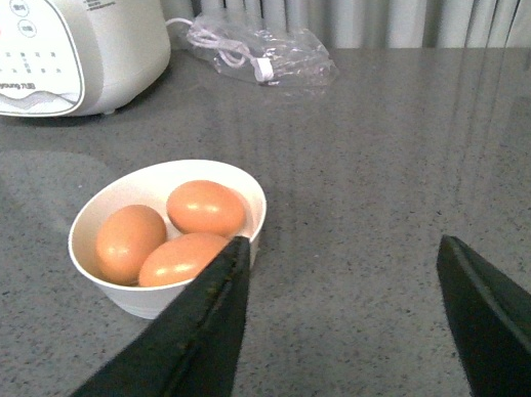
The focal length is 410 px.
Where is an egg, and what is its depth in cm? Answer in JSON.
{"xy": [202, 207], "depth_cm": 27.2}
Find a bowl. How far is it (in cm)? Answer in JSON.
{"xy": [147, 186], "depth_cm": 29.2}
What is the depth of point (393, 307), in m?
0.249
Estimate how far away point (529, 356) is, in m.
0.065
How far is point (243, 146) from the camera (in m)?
0.411
